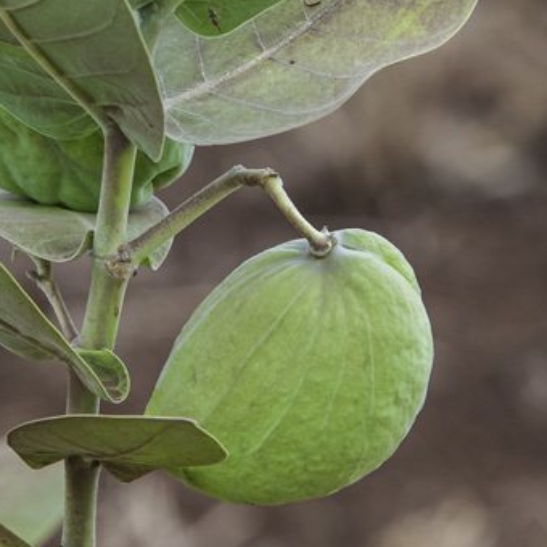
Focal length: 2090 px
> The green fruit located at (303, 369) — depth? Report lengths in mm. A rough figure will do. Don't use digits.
six hundred fifty-two millimetres
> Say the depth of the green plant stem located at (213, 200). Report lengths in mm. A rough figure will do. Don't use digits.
six hundred forty-one millimetres
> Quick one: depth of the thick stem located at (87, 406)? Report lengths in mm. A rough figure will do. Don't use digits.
six hundred forty-nine millimetres
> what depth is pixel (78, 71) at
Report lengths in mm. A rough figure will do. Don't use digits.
six hundred eight millimetres
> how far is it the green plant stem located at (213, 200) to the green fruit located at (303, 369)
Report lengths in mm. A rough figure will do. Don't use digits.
sixty-one millimetres
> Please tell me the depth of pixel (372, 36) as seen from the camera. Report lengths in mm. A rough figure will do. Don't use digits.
six hundred ninety-five millimetres
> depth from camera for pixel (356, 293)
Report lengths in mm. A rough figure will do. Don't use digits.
six hundred fifty-seven millimetres
